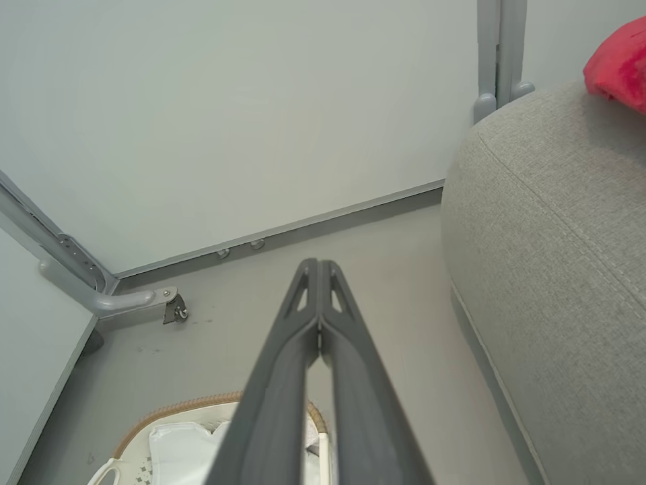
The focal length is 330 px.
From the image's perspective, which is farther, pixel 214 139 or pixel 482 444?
pixel 214 139

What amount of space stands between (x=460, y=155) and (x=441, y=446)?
37.7 centimetres

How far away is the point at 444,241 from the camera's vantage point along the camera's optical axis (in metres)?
0.471

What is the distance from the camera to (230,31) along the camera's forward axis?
1.697 feet

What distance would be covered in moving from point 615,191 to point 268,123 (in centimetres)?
52.9

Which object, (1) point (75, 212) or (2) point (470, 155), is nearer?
(2) point (470, 155)

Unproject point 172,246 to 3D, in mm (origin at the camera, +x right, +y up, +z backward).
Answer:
(-371, -10, -796)

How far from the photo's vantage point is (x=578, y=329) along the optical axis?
220 millimetres

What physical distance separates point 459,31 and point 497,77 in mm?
118

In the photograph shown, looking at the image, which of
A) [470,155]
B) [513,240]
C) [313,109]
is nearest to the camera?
[513,240]

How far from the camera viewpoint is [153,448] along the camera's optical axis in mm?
430

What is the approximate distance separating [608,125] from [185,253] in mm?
804

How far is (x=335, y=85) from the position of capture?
22.97 inches

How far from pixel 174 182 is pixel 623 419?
73.3 centimetres

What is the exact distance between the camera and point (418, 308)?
23.74 inches

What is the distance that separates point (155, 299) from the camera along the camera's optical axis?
73.4cm

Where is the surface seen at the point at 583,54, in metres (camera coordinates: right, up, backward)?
(0.452, 0.326, -0.570)

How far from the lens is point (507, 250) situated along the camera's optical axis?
0.290 m

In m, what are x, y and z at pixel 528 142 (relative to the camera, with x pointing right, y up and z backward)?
(0.188, 0.091, -0.307)

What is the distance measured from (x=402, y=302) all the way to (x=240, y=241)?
0.408 m

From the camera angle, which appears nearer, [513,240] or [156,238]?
[513,240]

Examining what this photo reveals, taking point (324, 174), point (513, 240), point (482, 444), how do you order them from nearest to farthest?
point (513, 240) → point (482, 444) → point (324, 174)

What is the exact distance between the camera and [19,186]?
2.157 ft
